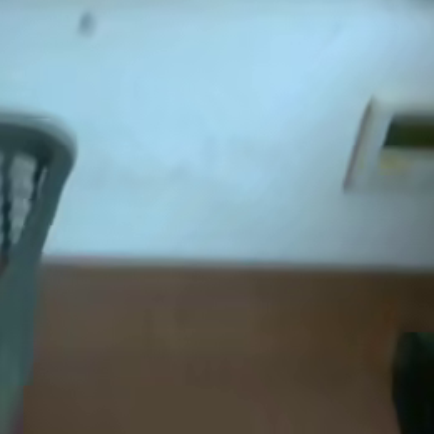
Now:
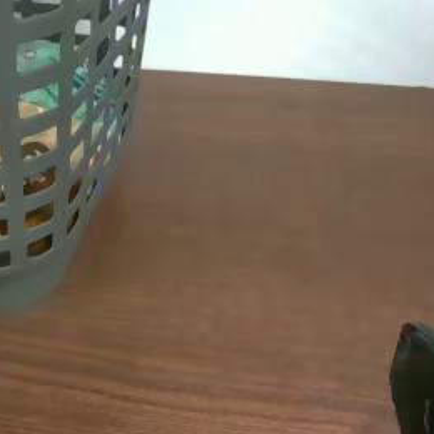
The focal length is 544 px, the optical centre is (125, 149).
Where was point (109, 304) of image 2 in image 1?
out of view
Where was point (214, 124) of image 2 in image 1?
[98, 327]
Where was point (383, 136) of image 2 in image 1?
[226, 329]
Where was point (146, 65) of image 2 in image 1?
[45, 255]
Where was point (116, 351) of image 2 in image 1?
out of view
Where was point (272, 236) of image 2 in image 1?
out of view
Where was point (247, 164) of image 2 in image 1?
[121, 374]
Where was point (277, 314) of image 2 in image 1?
out of view
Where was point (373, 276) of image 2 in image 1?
out of view
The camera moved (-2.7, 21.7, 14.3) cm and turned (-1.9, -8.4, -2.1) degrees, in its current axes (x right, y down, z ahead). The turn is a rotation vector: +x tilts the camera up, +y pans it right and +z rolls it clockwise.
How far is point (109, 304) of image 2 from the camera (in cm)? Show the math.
Same point in image 1: out of view, so can't triangulate
Estimated depth ≈ 32.5 cm
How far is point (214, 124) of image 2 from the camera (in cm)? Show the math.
Same point in image 1: (98, 327)
Lens distortion: small
With the camera's turn undone = (98, 327) rotated by (1.9, 8.4, 2.1) degrees = (172, 308)
Disparity in y = 308 - 124 = 184 px
Pixels from centre = 308 - 149 = 159 px
Depth = (focal length · move down - pixels from centre · move ahead) / disparity = (544 · 21.7 - 159 · 14.3) / 184 = (11804.8 - 2273.7) / 184 = 9531.1 / 184 = 51.8 cm
